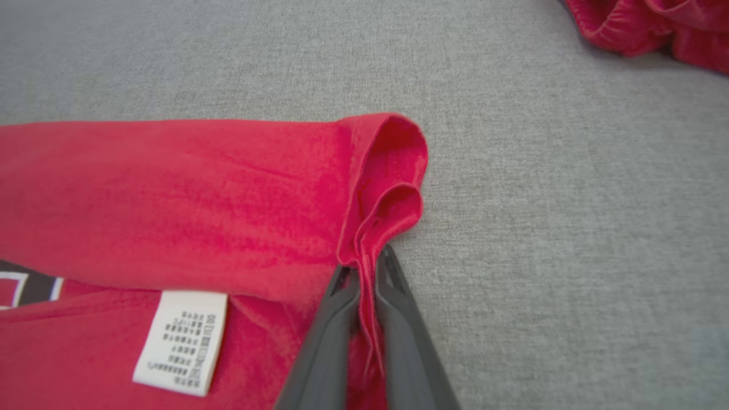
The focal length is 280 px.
From the look of it, the spot at (297, 95) is 13.1 centimeters from the camera.
From the lens, the spot at (128, 156) is about 10.3 centimeters away.
The depth of the spot at (434, 311) is 8.8 centimeters.
The depth at the spot at (285, 106) is 12.8 centimeters.
The spot at (302, 132) has a depth from the camera of 10.8 centimeters.
Ranking the spot at (537, 329) and the spot at (648, 155) by depth, the farther comes out as the spot at (648, 155).
